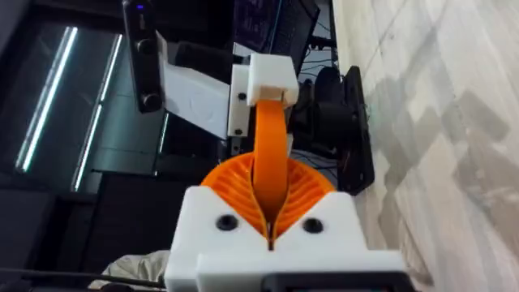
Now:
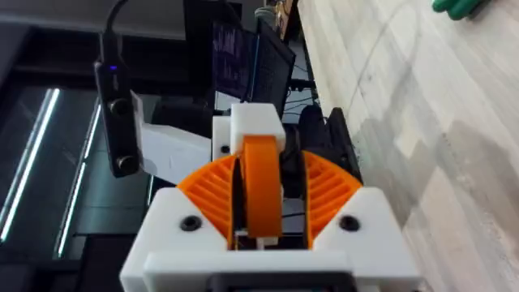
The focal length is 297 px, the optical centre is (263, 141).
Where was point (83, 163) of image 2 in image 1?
[100, 105]
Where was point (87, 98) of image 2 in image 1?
[104, 40]
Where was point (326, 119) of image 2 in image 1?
[342, 77]
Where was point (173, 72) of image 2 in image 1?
[192, 20]
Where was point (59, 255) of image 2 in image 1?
[76, 188]
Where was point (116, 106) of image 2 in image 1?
[142, 46]
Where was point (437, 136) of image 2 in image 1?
[448, 102]
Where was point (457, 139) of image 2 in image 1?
[467, 102]
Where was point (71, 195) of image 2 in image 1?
[88, 135]
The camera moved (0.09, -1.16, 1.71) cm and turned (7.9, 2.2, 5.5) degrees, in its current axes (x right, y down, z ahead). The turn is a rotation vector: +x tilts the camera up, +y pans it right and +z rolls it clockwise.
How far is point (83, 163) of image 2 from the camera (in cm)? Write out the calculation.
Same point in image 1: (100, 105)
Lens distortion: small
Without the rotation = (100, 105) rotated by (-7.9, -2.2, -5.5) degrees = (85, 162)
Parallax in x = 85 − 83 = 2 px, too small to triangulate
Depth by eye ≈ 318.6 cm
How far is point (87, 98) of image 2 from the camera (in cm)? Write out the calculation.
Same point in image 1: (104, 40)
Lens distortion: small
Without the rotation = (104, 40) rotated by (-7.9, -2.2, -5.5) degrees = (88, 98)
Parallax in x = 88 − 87 = 1 px, too small to triangulate
Depth by eye ≈ 345.0 cm
